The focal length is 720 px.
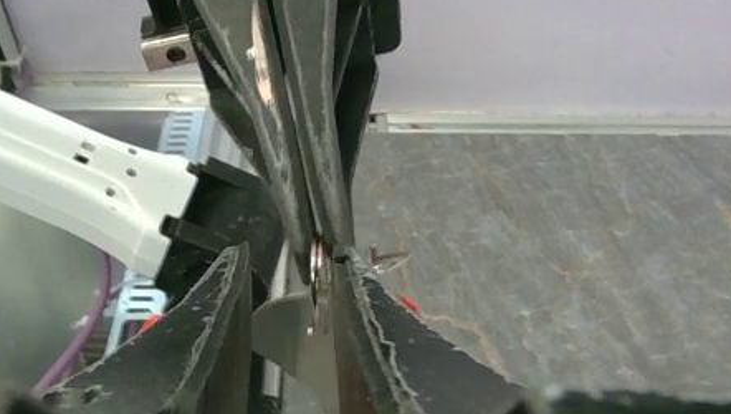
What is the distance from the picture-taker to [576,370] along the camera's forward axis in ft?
1.72

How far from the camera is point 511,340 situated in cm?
53.7

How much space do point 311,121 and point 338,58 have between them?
0.02m

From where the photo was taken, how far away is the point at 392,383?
9.1 cm

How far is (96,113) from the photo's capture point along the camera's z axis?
686 millimetres

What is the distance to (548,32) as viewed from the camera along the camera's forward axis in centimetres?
70.2

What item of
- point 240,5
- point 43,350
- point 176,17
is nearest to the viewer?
point 240,5

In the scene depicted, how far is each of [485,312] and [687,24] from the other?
1.196ft

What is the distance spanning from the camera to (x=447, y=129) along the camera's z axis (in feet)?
2.32

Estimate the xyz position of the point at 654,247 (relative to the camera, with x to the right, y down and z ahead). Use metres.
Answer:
(0.232, 0.032, 0.604)

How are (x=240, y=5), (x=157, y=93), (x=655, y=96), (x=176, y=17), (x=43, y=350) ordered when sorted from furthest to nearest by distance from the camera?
(x=655, y=96)
(x=157, y=93)
(x=43, y=350)
(x=176, y=17)
(x=240, y=5)

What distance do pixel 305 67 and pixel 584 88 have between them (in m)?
0.65

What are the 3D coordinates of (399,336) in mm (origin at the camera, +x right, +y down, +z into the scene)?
(4, 17, 97)

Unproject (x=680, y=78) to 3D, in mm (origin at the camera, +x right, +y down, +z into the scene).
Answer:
(316, -130, 748)

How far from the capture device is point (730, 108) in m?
0.78

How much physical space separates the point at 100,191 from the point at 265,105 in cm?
26.9

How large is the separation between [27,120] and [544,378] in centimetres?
38.2

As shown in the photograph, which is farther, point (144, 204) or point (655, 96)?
point (655, 96)

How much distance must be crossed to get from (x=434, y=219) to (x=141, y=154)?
0.28 metres

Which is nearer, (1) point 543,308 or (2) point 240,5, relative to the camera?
(2) point 240,5

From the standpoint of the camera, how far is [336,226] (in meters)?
0.16

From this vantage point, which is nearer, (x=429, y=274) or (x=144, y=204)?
(x=144, y=204)

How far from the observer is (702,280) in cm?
58.2
